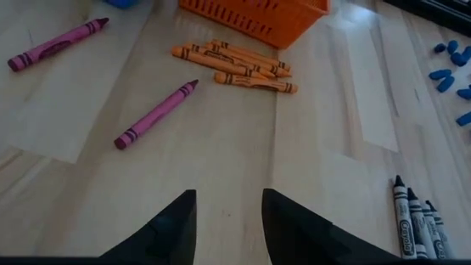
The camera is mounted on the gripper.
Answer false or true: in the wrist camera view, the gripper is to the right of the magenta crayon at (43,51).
true
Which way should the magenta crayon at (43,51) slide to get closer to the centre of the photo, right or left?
right
